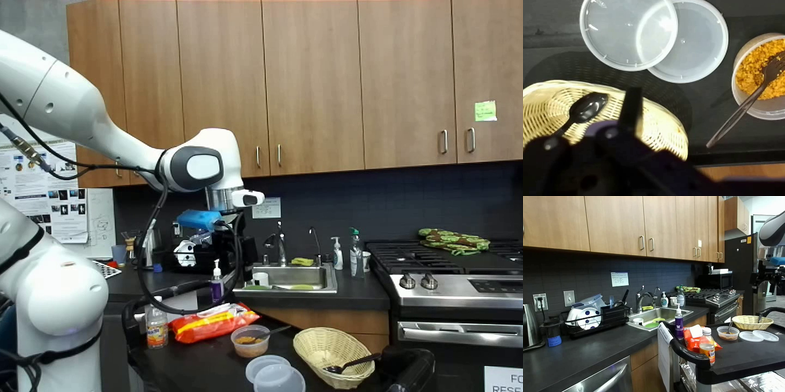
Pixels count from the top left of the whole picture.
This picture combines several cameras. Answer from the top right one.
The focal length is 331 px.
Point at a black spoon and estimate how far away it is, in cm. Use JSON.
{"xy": [588, 107], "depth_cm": 44.7}
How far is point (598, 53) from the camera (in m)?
0.420
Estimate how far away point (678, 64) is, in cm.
44.4
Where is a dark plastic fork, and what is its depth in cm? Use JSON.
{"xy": [755, 93], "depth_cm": 42.5}
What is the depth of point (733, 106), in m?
0.479
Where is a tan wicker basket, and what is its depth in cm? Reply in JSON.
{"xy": [535, 119], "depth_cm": 45.0}
